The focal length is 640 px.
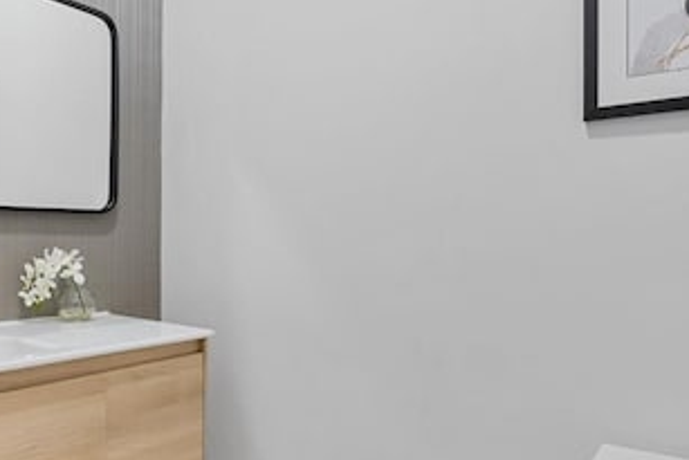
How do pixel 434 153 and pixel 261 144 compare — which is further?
pixel 261 144

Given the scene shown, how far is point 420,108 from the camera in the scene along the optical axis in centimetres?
159

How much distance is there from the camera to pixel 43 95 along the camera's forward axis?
1.74 metres

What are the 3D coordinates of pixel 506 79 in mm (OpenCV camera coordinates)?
(340, -327, 1486)

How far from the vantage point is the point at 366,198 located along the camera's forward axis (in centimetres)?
166

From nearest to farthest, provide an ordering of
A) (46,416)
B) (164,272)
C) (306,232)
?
(46,416) < (306,232) < (164,272)

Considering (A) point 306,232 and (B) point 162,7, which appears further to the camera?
(B) point 162,7

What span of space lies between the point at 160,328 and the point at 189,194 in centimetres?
53

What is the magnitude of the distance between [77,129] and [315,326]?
0.92 metres

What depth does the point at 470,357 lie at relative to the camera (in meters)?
1.50

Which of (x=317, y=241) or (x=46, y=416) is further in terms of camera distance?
(x=317, y=241)

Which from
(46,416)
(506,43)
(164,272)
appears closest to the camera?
(46,416)

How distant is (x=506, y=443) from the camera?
1453 mm

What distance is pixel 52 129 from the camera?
1.76 m

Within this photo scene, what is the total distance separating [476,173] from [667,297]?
452 millimetres

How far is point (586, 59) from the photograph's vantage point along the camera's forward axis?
4.55 feet

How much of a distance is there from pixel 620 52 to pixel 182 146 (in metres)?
1.28

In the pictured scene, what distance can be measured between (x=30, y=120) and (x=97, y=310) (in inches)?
23.6

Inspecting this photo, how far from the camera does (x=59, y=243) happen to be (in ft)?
5.83

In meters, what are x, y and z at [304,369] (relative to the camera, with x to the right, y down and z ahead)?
(-0.12, 0.39, 1.76)

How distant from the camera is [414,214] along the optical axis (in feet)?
5.21

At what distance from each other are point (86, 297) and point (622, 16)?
1.48m

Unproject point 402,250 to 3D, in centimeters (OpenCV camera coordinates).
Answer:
(13, 5, 160)
